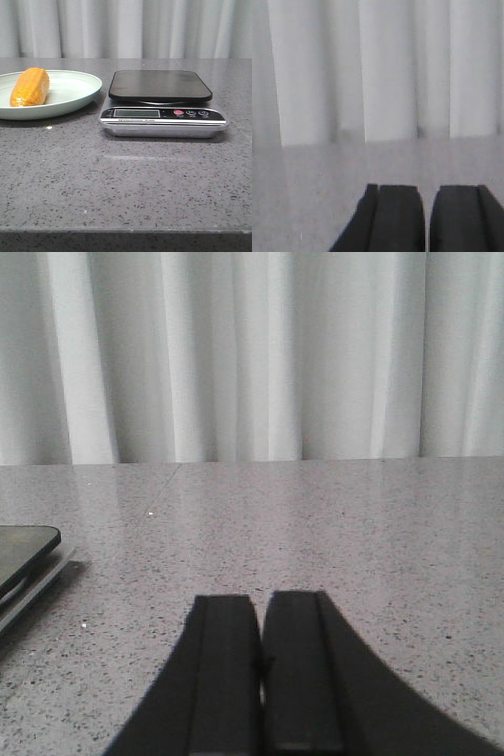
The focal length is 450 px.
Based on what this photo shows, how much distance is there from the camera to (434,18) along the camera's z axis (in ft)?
2.316

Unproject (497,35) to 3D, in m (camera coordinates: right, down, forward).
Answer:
(0.190, -0.143, 0.702)

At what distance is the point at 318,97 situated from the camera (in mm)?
748

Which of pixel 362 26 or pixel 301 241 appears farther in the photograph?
pixel 362 26

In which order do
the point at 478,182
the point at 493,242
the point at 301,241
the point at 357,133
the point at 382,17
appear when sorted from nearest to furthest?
the point at 493,242 → the point at 301,241 → the point at 478,182 → the point at 382,17 → the point at 357,133

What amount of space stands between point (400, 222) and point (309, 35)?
2.145ft

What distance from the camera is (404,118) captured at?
2.432ft

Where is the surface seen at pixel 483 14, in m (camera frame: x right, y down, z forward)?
(0.163, -0.174, 0.690)

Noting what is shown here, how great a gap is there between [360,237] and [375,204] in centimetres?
1.5

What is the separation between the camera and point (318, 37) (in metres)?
0.726

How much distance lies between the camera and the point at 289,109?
75.1 centimetres

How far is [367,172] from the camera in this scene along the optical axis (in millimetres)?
601

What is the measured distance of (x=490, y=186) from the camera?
19.78 inches

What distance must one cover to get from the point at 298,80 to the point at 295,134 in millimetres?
90

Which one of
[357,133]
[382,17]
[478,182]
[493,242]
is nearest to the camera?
[493,242]

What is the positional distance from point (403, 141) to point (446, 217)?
0.643 meters

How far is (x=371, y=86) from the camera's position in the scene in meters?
0.729

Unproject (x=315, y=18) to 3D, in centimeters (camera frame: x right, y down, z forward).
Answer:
(-9.6, -16.6, 71.7)

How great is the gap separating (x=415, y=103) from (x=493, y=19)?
182mm

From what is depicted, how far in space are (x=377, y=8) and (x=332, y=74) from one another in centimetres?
13.2

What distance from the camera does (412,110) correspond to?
0.739 meters

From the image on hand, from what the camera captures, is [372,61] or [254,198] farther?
[372,61]

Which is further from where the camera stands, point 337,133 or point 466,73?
point 337,133
